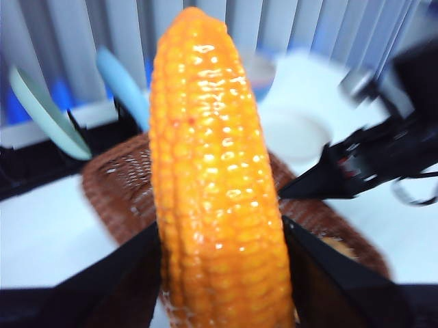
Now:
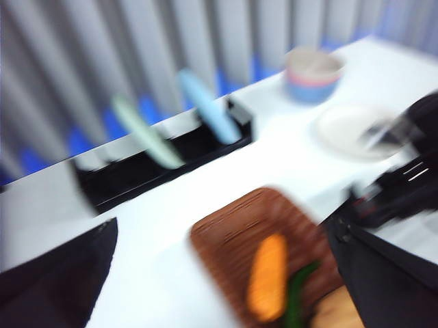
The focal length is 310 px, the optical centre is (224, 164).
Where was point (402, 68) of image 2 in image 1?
[331, 79]
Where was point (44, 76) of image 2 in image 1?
out of view
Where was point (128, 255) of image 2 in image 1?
[12, 261]
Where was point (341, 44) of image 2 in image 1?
[277, 50]
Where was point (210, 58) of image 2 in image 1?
[139, 44]
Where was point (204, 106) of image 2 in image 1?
[122, 89]
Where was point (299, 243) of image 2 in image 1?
hidden
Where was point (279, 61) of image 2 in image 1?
hidden
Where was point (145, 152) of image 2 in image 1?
[51, 140]
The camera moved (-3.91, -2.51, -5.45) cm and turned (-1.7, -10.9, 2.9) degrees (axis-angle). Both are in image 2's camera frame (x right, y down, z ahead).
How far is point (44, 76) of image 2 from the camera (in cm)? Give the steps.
Same point in image 1: out of view, so can't triangulate
Depth ≈ 68.4 cm
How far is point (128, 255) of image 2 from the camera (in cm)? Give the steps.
Same point in image 1: (12, 261)
Lens distortion: small
Without the rotation = (12, 261) rotated by (1.7, 10.9, -2.9) degrees = (95, 250)
Parallax in x = 95 - 128 = -33 px
Pixels from centre = 95 - 224 = -129 px
Depth = (focal length × move right - pixels from centre × move ahead) / parallax = (310 × (-3.91) - (-129) × (-5.45)) / (-33) = (-1212.1 - 703.05) / (-33) = -1915.15 / (-33) = 58.0 cm
